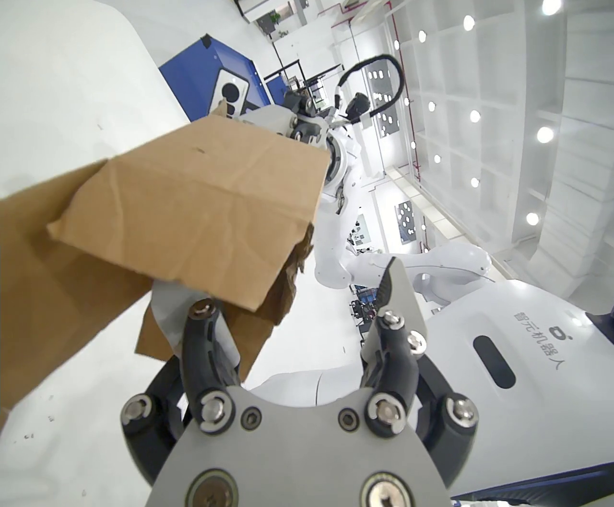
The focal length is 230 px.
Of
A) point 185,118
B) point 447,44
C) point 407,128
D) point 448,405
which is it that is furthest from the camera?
point 407,128

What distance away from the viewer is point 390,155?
22.545ft

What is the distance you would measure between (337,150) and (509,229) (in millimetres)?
6993

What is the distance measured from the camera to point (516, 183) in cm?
461.5

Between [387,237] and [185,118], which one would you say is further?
[387,237]

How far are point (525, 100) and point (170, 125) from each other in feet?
20.208

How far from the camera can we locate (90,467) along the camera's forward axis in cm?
19.5

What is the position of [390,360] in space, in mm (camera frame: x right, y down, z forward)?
(29, 32, 73)

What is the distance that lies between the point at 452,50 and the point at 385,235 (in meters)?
4.557

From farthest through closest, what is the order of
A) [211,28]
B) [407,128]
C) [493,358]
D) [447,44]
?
[407,128] > [447,44] > [211,28] > [493,358]

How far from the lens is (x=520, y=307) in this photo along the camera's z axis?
1.009ft

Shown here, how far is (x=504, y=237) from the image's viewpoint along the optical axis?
5.355m

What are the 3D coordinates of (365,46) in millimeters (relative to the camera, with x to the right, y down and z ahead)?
(1839, -5882, 6011)

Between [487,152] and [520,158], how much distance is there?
0.809 m

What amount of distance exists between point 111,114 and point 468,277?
27.50 inches

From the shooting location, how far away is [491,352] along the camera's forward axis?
0.940ft

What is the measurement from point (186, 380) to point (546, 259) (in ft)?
23.569

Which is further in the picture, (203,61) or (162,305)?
(203,61)

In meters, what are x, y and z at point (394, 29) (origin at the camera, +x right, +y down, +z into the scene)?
(2.565, -6.150, 5.701)

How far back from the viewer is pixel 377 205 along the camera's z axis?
6.713m

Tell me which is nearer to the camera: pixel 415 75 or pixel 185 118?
pixel 185 118

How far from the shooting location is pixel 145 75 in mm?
463

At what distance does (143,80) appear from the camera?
453 millimetres
